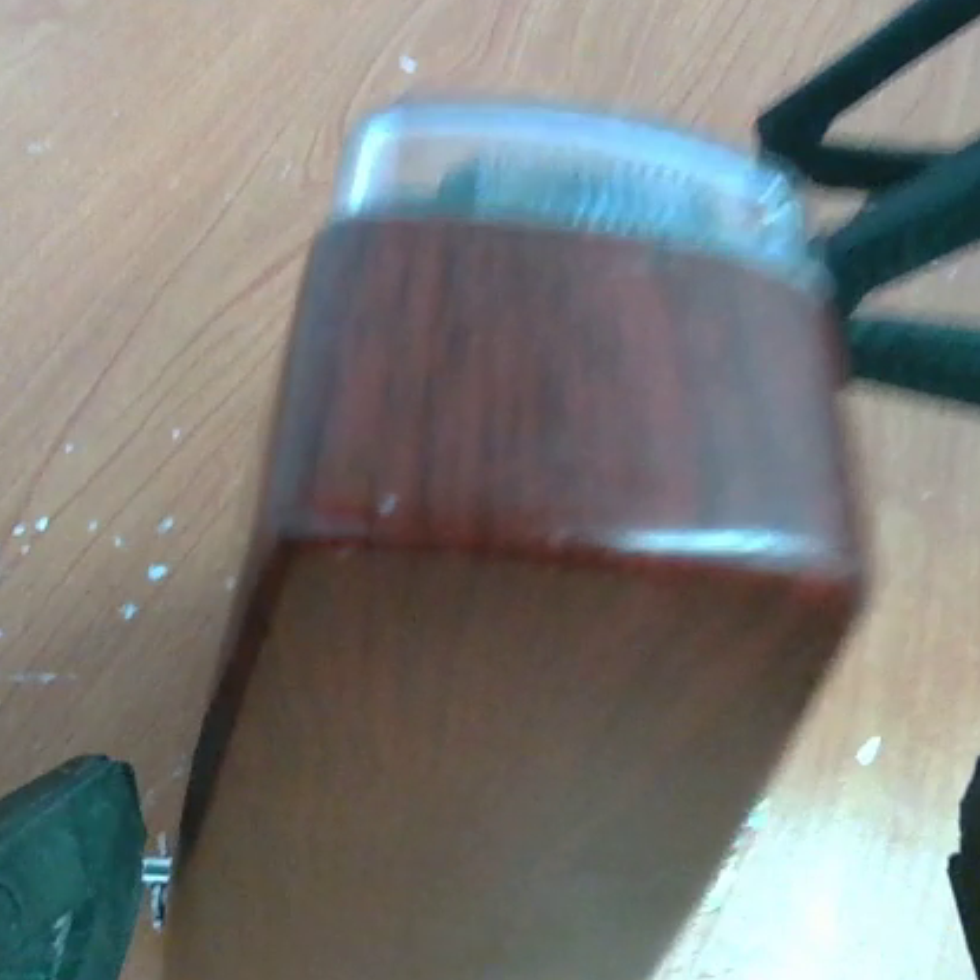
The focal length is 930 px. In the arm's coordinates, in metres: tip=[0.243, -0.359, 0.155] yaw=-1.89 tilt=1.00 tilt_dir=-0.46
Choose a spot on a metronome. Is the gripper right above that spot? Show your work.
Metronome: at (541, 449)
Spot straight below the gripper: (546, 813)
Error right in the picture ≈ -0.012 m
Error up in the picture ≈ 0.010 m
Picture right, in the arm's axes = (cos(yaw), sin(yaw)) = (cos(-1.89), sin(-1.89)) = (-0.314, -0.949)
Picture up, in the arm's axes = (-sin(yaw), cos(yaw)) = (0.949, -0.314)
Move = error right × picture right + error up × picture up = -0.012 × (-0.314, -0.949) + 0.010 × (0.949, -0.314) = (0.013, 0.008) m
Target = tip + move = (0.243, -0.359) + (0.013, 0.008) = (0.256, -0.351) m
Distance to move = √(0.013² + 0.008²) = 0.015 m
Lined up (within 0.02 m)? 0.015 < 0.02, so yes
